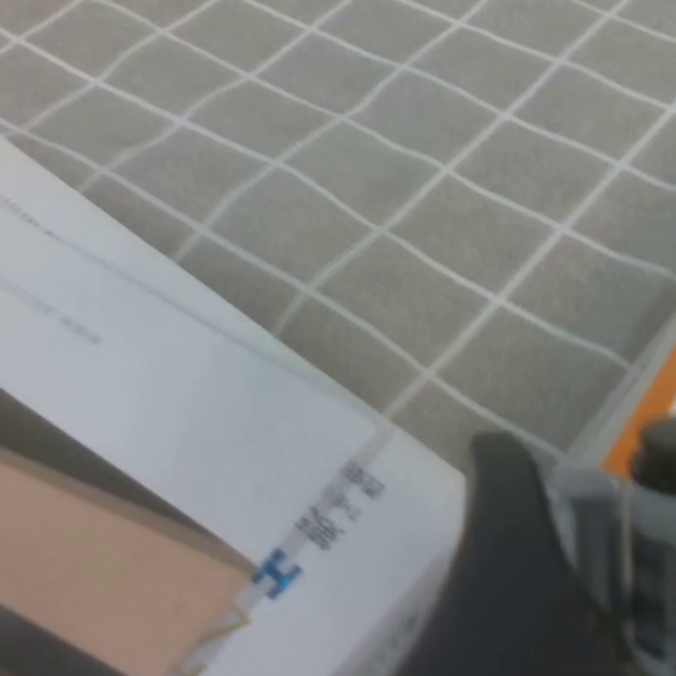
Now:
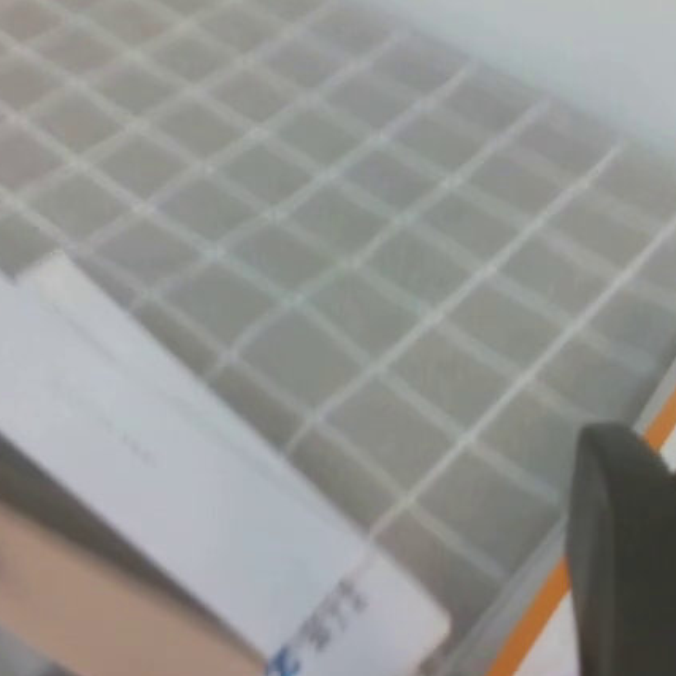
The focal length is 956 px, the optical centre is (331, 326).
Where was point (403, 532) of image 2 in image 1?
[426, 410]
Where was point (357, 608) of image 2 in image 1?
[370, 494]
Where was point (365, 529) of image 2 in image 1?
[377, 408]
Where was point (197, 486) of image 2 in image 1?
[157, 364]
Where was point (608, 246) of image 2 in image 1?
[652, 76]
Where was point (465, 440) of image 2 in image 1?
[496, 301]
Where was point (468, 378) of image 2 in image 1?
[494, 232]
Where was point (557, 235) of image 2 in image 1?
[589, 69]
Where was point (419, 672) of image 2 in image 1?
[459, 575]
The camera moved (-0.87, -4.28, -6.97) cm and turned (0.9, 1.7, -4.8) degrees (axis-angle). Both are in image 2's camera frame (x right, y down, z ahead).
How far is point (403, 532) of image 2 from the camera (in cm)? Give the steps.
Match in image 1: (426, 410)
Lens distortion: small
Without the rotation = (426, 410) rotated by (-0.9, -1.7, 4.8) degrees = (390, 431)
Parallax in y = 431 − 532 = -101 px
Pixels from centre = 431 − 326 = 105 px
Depth = (focal length × move down − pixels from centre × move ahead) / parallax = (956 × (-4.28) − 105 × (-6.97)) / (-101) = (-4091.68 − (-731.85)) / (-101) = -3359.83 / (-101) = 33.3 cm
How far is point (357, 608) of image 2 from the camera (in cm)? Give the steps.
Match in image 1: (370, 494)
Lens distortion: small
Without the rotation = (370, 494) rotated by (-0.9, -1.7, 4.8) degrees = (327, 511)
Parallax in y = 511 − 608 = -97 px
Pixels from centre = 511 − 326 = 185 px
Depth = (focal length × move down − pixels from centre × move ahead) / parallax = (956 × (-4.28) − 185 × (-6.97)) / (-97) = (-4091.68 − (-1289.45)) / (-97) = -2802.23 / (-97) = 28.9 cm
